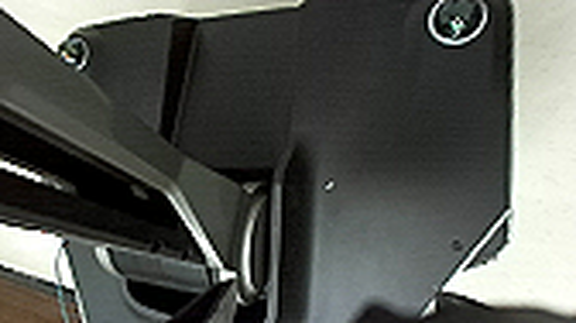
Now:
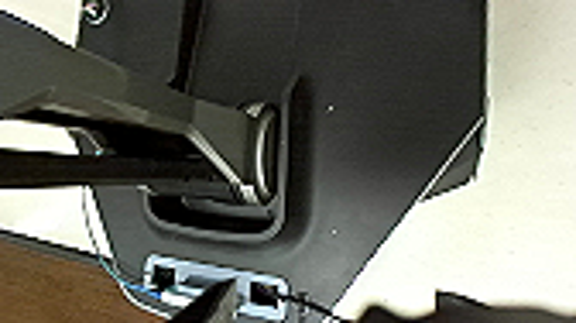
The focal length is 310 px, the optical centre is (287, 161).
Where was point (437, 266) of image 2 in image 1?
out of view
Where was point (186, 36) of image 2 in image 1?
[172, 87]
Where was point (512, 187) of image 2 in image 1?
[532, 247]
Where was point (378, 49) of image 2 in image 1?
[387, 120]
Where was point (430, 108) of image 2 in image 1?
[447, 192]
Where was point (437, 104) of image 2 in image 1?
[455, 188]
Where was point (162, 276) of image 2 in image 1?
out of view
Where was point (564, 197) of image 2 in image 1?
out of view
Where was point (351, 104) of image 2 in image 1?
[355, 183]
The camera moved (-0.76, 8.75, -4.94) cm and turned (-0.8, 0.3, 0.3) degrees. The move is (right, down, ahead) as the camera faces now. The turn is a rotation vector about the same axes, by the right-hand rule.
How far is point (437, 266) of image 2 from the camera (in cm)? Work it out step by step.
Same point in image 1: out of view, so can't triangulate
Estimated depth: about 60.1 cm
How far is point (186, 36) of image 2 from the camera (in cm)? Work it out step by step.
Same point in image 1: (172, 87)
Lens distortion: small
With the camera's turn undone = (172, 87) rotated by (0.8, -0.3, -0.3) degrees = (169, 83)
Parallax in y = 83 - 36 = 47 px
Pixels from centre = 83 - 161 = -78 px
Depth = (focal length * move down - pixels from centre * move ahead) / parallax = (310 * 8.75 - (-78) * (-4.94)) / 47 = (2712.5 - 385.32) / 47 = 2327.18 / 47 = 49.5 cm
